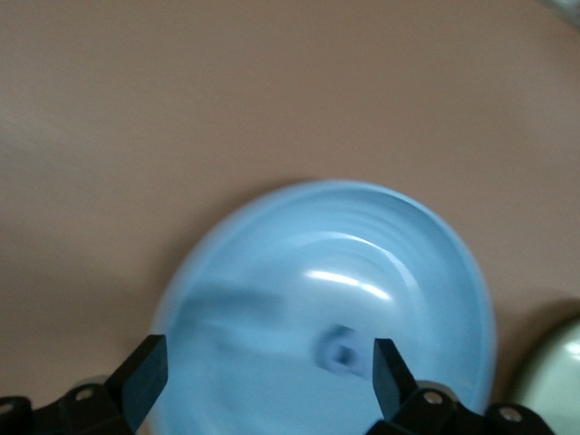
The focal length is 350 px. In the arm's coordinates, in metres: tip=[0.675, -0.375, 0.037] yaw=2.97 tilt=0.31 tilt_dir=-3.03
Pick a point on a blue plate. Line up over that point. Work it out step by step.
Blue plate: pixel (273, 313)
Where the gripper would land: (256, 331)
Offset right in the picture ≈ 0.010 m
Offset up in the picture ≈ 0.009 m
Picture right, in the arm's axes = (cos(yaw), sin(yaw)) = (cos(2.97), sin(2.97)) = (-0.985, 0.171)
Picture up, in the arm's axes = (-sin(yaw), cos(yaw)) = (-0.171, -0.985)
Move = offset right · picture right + offset up · picture up = 0.010 · (-0.985, 0.171) + 0.009 · (-0.171, -0.985) = (-0.011, -0.007) m
New position = tip + move = (0.675, -0.375) + (-0.011, -0.007) = (0.664, -0.382) m
Length of the move = √((-0.011)² + (-0.007)²) = 0.013 m
Lined up before the move (within 0.02 m)? 0.013 < 0.02, so yes
